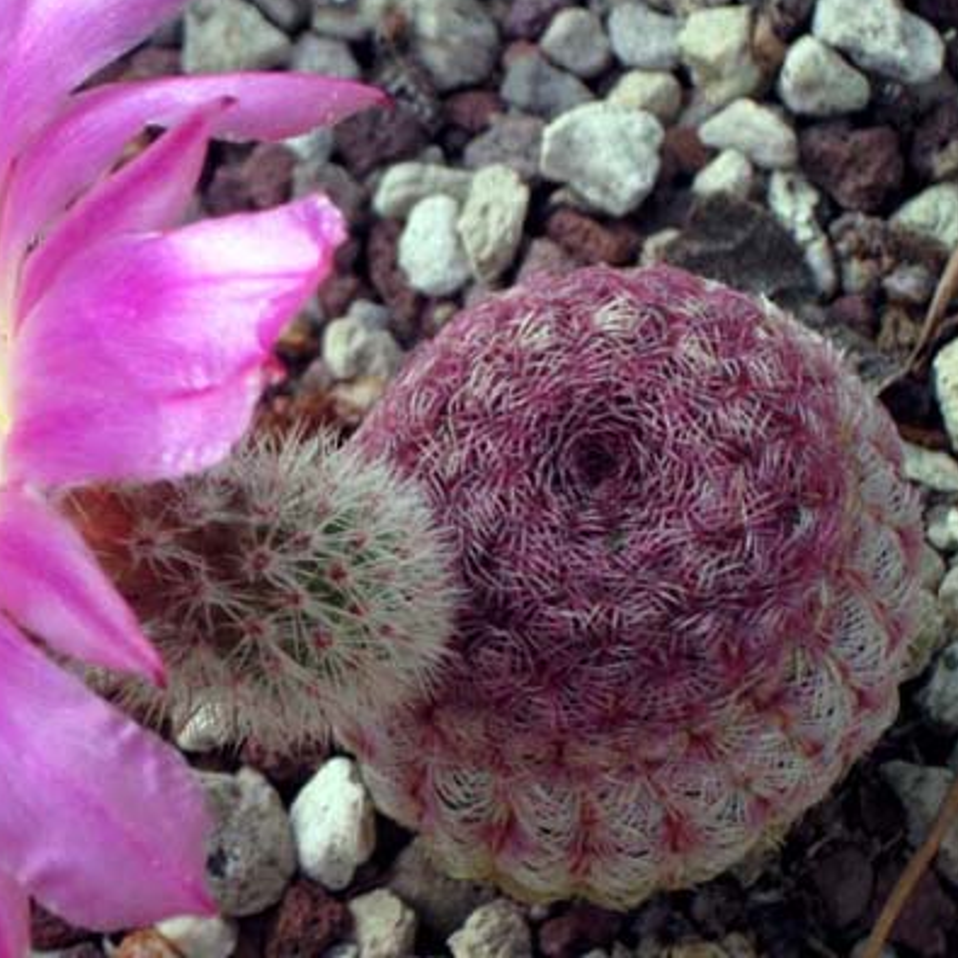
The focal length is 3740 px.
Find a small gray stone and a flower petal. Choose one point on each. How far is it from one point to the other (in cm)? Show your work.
Small gray stone: pixel (248, 842), depth ≈ 34.5 cm
Flower petal: pixel (161, 345), depth ≈ 23.8 cm
Offset in the image plane ≈ 4.8 cm
Depth offset = 34.5 - 23.8 = 10.7 cm
Distance = √(offset in the image plane² + depth offset²) = √(4.8² + 10.7²) = 11.7 cm
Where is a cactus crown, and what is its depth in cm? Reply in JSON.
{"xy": [641, 580], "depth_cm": 28.8}
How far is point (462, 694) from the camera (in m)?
0.296
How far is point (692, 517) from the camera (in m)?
0.288
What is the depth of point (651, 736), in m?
0.295
